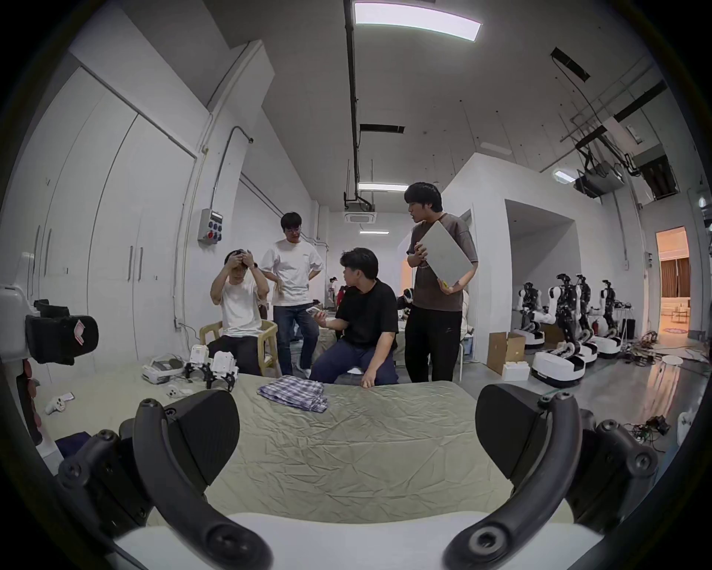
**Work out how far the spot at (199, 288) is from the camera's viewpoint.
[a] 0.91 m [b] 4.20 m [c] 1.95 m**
[c] 1.95 m

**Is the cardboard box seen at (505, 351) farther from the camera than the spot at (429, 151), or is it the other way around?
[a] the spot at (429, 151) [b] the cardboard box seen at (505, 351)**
[a] the spot at (429, 151)

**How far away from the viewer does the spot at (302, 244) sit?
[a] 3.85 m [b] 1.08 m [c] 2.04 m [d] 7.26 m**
[c] 2.04 m

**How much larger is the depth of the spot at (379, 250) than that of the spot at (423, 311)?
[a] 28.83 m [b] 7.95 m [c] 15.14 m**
[b] 7.95 m

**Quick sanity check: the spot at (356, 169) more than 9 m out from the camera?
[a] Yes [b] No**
[b] No

